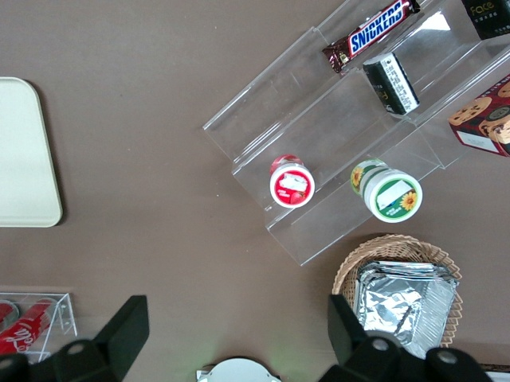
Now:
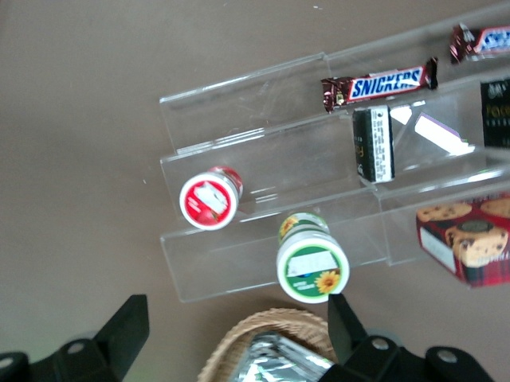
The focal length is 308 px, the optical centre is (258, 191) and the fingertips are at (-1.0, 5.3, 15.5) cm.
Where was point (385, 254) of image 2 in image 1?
[437, 162]
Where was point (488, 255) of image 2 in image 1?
out of view
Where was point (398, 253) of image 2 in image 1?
[447, 157]
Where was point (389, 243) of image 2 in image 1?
[436, 153]
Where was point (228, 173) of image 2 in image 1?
[290, 159]
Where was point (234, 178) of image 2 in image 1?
[297, 160]
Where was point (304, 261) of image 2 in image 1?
[387, 194]
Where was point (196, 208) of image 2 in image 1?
[286, 195]
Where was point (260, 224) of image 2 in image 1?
[329, 185]
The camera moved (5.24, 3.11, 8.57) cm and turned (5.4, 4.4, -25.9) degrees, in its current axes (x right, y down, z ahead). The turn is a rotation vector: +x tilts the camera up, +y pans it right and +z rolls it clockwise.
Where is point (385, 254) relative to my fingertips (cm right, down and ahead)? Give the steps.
In image 1: (437, 162)
Lens distortion: small, but the shift is too small to rely on once the turn is undone
Estimated depth ≈ 31.8 cm
Right of the camera = (x - centre x) × depth / focal length = (385 - 258) × 31.8 / 308 = 13.1 cm
Down from the camera = (y - centre y) × depth / focal length = (254 - 191) × 31.8 / 308 = 6.5 cm
Offset = (right, down, depth) - fingertips = (13.1, 6.5, 31.8) - (-1.0, 5.3, 15.5) = (14.1, 1.2, 16.3) cm
Between the fingers? no
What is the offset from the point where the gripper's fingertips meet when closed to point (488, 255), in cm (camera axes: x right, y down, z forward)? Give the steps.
In image 1: out of view, so can't triangulate
Estimated depth ≈ 22.6 cm
Right of the camera ≈ 17.1 cm
Down from the camera ≈ 4.8 cm
Offset = (right, down, depth) - fingertips = (17.1, 4.8, 22.6) - (-1.0, 5.3, 15.5) = (18.1, -0.5, 7.1) cm
Between the fingers? no
